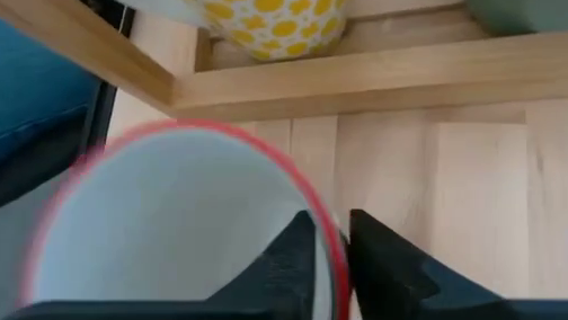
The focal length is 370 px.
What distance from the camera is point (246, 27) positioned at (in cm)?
15.1

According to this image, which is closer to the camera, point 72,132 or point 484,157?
point 484,157

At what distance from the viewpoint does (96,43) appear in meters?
0.15

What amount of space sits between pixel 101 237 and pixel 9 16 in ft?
0.27

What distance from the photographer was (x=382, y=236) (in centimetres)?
8.6

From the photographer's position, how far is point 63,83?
484 millimetres

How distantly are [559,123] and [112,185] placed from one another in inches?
7.26

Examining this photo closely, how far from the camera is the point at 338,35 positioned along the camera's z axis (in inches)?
7.52

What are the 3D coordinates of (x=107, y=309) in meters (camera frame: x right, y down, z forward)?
(-0.017, 0.014, 0.036)

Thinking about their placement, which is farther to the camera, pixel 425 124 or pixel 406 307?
pixel 425 124

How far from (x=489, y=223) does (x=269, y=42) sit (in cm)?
12.8

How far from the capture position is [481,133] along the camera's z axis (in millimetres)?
171

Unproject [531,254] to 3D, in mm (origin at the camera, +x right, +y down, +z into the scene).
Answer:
(108, 41, 154)

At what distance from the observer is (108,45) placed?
0.16m

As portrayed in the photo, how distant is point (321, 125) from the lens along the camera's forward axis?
196 millimetres

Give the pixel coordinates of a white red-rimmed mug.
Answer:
(168, 227)

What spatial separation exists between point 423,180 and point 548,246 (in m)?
0.06
